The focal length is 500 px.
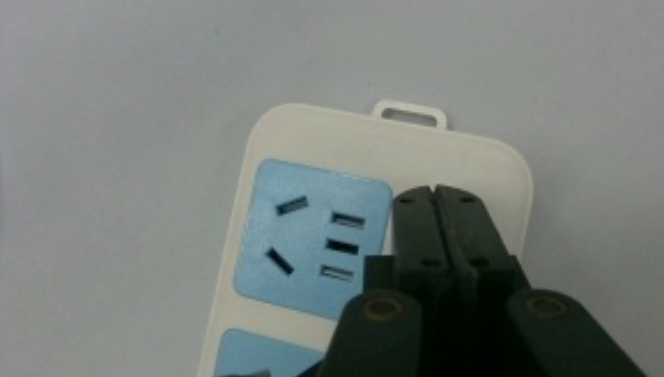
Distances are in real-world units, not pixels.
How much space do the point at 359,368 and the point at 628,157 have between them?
4.32 inches

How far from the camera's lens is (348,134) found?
12.2 cm

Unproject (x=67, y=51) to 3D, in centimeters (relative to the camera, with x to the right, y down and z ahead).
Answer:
(-8.8, -4.6, 17.9)

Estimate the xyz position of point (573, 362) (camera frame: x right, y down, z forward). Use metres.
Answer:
(0.029, 0.021, 0.057)

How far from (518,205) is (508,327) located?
48 millimetres

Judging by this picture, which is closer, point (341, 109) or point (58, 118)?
point (341, 109)

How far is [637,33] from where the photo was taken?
132 mm

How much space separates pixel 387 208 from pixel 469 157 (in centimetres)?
2.3

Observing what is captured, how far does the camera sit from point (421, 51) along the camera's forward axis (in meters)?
0.15

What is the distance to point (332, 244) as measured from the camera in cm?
12.2

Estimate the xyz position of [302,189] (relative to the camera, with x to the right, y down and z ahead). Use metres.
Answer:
(-0.007, 0.000, 0.123)

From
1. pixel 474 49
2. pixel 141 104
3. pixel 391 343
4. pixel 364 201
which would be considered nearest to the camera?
pixel 391 343

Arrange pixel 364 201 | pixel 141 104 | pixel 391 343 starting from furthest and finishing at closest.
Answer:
pixel 141 104 > pixel 364 201 > pixel 391 343

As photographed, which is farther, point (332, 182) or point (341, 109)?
point (341, 109)

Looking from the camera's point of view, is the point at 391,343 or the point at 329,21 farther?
the point at 329,21

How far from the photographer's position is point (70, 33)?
0.18 meters

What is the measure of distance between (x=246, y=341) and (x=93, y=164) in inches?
3.48

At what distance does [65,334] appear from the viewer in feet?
0.56

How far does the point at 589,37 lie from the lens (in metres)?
0.14

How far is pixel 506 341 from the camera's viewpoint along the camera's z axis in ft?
0.23

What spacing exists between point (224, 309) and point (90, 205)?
7.4 cm

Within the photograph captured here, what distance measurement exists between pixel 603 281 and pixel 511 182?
0.05 metres

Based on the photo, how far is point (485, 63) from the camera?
5.59 inches
